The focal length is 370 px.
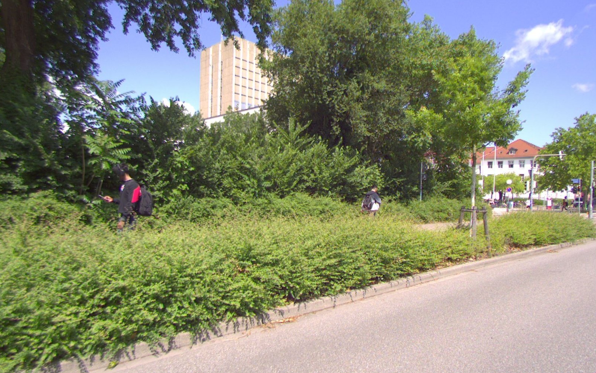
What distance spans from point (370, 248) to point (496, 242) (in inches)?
249

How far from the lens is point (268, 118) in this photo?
21302mm

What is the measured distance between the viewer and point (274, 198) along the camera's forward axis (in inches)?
524

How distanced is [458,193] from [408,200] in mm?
7124

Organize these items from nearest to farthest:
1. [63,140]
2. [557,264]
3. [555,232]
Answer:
[557,264] → [63,140] → [555,232]

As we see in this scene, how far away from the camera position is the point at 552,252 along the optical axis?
34.0ft

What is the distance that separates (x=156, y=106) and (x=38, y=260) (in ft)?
28.3

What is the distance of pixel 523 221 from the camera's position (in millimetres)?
11753

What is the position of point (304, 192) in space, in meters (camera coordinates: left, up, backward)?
(-0.27, -0.24, -15.08)

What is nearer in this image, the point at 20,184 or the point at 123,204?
the point at 123,204

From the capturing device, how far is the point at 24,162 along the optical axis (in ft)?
28.7

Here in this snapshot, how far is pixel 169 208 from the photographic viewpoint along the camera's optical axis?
10407mm

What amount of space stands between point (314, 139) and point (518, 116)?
9.35m

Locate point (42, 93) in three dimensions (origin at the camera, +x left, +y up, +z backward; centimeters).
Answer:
(656, 228, -969)

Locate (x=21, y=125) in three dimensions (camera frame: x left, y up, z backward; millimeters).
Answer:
(6305, 1330, -8595)

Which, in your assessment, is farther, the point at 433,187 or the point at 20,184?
the point at 433,187

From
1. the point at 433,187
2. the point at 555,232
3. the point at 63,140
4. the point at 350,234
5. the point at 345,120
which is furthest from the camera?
the point at 433,187

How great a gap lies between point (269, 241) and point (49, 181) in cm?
744

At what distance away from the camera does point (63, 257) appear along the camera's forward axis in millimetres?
3545

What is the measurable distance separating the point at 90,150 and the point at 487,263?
29.9ft

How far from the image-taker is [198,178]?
1152 centimetres

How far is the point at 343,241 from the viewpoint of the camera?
5.25 metres

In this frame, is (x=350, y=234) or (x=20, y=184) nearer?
(x=350, y=234)
